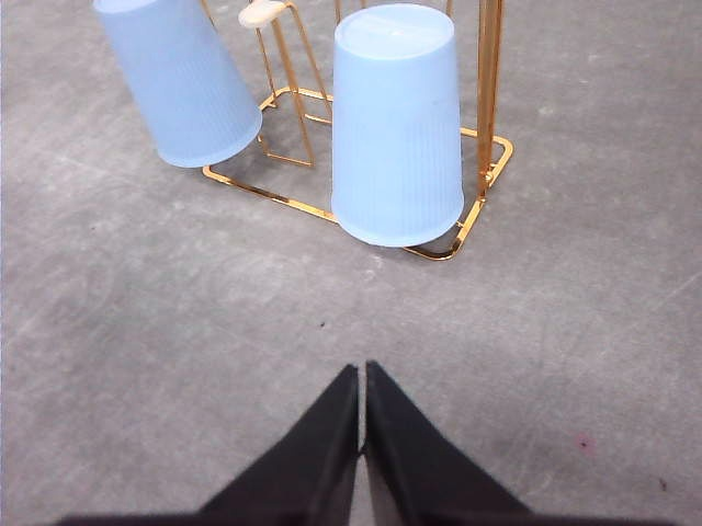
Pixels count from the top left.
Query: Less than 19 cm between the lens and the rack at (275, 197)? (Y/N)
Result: N
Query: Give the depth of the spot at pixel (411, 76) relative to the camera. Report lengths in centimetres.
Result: around 22.3 cm
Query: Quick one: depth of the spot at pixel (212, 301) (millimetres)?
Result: around 332 mm
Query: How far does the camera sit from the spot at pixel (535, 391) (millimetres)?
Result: around 267 mm
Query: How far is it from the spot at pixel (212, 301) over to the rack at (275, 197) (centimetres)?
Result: around 9.8 cm
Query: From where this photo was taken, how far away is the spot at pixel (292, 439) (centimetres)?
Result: around 8.7 cm
